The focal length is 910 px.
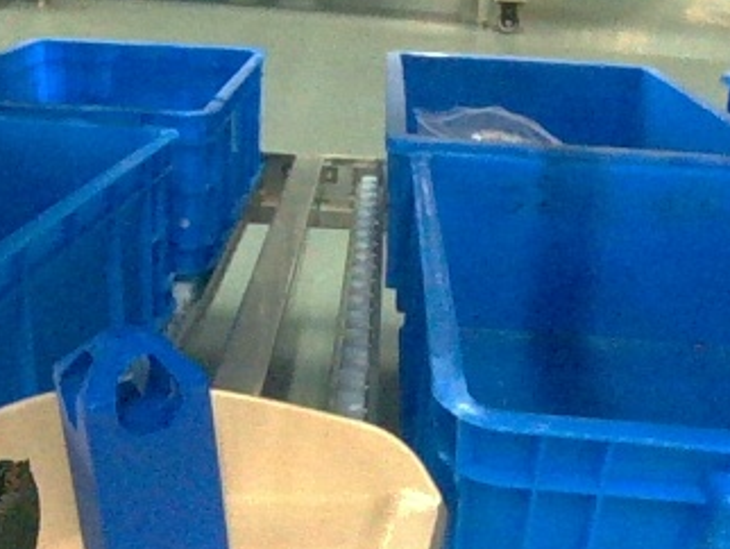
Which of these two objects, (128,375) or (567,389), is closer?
(128,375)

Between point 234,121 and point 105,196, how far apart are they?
34.8 cm

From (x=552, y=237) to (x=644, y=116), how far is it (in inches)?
17.25

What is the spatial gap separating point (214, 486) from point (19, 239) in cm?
25.1

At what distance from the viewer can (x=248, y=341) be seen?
73.2 centimetres

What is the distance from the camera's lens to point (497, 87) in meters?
1.151

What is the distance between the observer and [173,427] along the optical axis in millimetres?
290

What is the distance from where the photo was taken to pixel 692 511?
36.5 cm

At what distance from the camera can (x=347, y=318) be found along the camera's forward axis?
32.07 inches

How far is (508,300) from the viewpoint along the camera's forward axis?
78.5 cm

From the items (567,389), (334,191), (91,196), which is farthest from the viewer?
(334,191)

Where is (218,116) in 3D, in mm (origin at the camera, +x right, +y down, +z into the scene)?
(-137, -148, 835)

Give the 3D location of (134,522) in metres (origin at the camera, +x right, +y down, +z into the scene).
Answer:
(-0.075, 0.080, 0.292)

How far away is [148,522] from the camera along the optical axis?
0.967ft

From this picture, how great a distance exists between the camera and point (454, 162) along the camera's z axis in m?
0.740

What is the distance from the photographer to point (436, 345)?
1.349ft

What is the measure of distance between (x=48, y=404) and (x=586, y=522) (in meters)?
0.215

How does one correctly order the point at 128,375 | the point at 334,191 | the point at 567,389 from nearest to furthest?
the point at 128,375, the point at 567,389, the point at 334,191

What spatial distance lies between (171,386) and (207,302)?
0.586 m

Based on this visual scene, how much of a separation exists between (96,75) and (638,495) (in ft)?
3.086

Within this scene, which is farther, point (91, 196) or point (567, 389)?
point (567, 389)

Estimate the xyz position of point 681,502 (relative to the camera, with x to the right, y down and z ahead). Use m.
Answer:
(0.122, 0.088, 0.362)

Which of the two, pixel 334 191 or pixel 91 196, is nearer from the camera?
pixel 91 196
